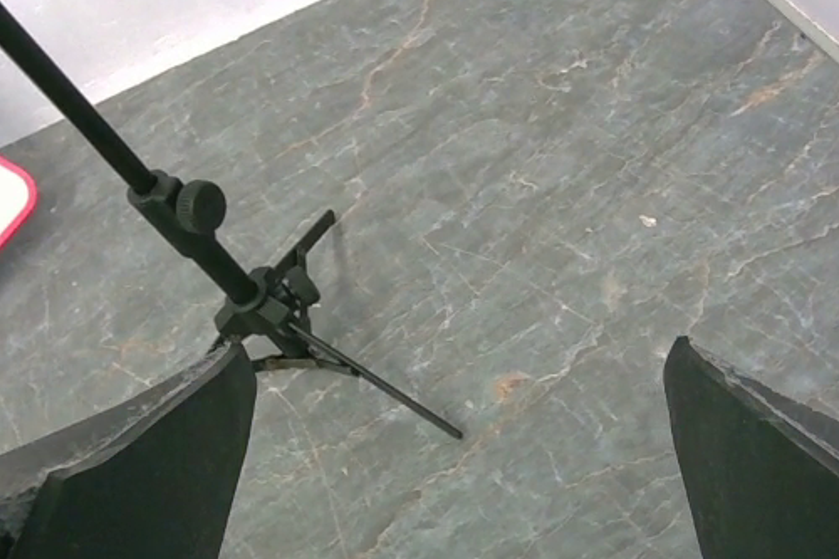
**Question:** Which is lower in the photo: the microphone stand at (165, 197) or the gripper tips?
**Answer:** the gripper tips

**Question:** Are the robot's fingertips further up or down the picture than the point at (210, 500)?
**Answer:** up

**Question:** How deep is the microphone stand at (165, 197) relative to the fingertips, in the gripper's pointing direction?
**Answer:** 126 millimetres

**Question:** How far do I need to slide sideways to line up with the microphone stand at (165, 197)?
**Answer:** left 119 millimetres

